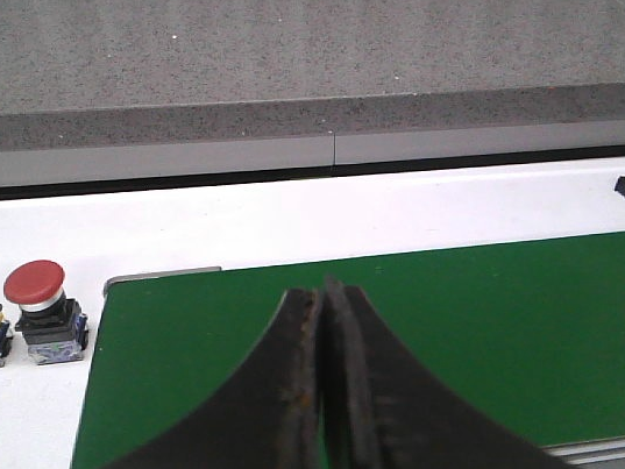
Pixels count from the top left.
How far is the surface at (598,85) away from the surface at (226,179)? In metres, please. Just the number.
Answer: 0.378
Distance from camera: which is greater, the surface at (161,113) or the surface at (63,382)?
Answer: surface at (161,113)
Tell me the depth offset from the surface at (178,366) to the surface at (598,85). In metres, please. Just the number.
Answer: 0.191
